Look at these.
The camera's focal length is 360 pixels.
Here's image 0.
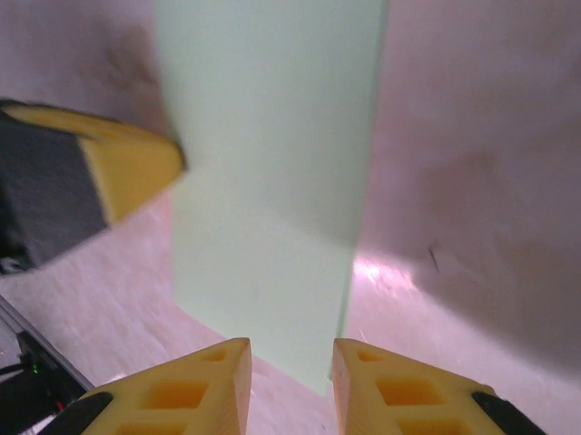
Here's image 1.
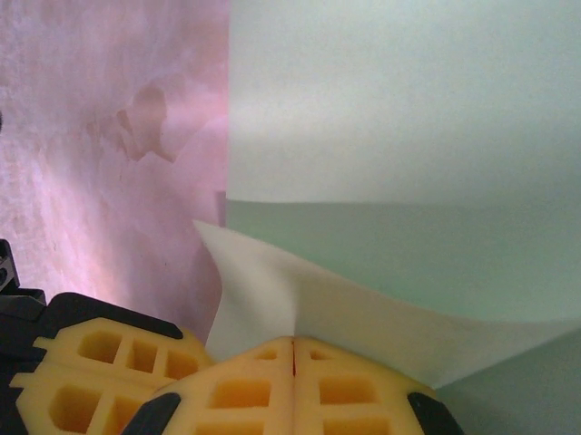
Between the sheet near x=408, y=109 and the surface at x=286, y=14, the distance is 3.9 cm.
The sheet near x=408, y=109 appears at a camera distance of 6.6 cm.
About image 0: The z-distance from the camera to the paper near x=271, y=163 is 12.8 cm.
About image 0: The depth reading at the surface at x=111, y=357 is 29.0 cm.
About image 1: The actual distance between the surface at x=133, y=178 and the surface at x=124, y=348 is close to 7.2 cm.
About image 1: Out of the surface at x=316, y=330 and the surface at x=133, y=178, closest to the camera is the surface at x=316, y=330.
